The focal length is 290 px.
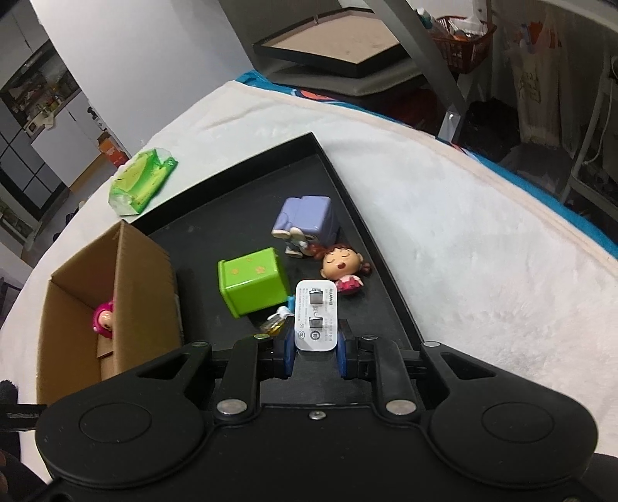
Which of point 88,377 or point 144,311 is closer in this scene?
point 144,311

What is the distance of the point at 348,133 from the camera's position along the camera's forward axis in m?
0.341

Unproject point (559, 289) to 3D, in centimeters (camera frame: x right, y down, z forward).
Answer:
(20.2, 2.8, 17.6)

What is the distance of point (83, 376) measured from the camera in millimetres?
220

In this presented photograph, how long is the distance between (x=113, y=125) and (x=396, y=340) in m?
1.614

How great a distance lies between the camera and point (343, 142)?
0.335 m

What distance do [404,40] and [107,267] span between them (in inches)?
20.59

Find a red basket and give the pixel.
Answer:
[463, 34]

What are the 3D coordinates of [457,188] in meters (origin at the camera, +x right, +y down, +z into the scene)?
(0.137, -0.065, 0.254)

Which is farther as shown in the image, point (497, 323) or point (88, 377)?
point (88, 377)

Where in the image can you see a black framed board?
(328,46)

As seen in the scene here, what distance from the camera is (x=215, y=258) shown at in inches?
11.64

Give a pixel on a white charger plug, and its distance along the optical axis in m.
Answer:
(316,320), 0.119 m

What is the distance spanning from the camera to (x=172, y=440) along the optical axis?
0.137ft

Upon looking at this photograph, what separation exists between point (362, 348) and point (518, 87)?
23.88 inches

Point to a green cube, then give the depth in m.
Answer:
(251, 285), 0.214 m

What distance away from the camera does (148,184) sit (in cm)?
43.7

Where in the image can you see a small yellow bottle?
[274, 322]

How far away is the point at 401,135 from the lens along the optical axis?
0.311 meters

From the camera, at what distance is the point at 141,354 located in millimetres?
180

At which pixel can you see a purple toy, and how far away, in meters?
(306, 217), 0.237 meters

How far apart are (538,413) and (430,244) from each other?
204 millimetres

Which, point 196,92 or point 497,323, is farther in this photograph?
point 196,92
